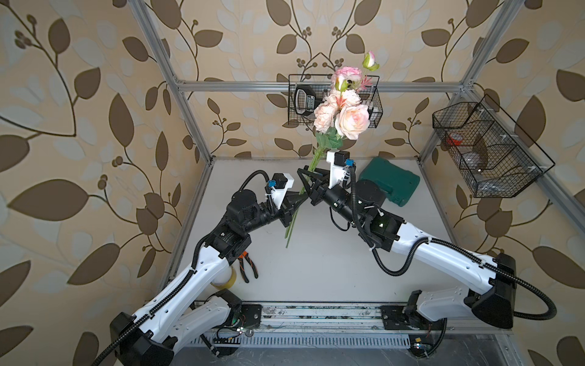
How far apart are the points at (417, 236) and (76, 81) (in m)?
0.876
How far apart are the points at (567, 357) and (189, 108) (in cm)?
151.6
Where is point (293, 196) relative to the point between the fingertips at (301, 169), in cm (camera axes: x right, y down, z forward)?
-2.4, 7.4, 0.3
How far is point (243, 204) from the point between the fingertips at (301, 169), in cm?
19.3
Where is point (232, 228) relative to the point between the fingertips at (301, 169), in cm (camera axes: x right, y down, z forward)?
-17.5, 15.0, -5.6
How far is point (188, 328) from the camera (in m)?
0.507
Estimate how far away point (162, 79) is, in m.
0.901
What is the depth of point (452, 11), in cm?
75.1
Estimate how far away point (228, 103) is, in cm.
100.6
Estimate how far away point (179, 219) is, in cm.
100.2
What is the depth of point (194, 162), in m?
1.155
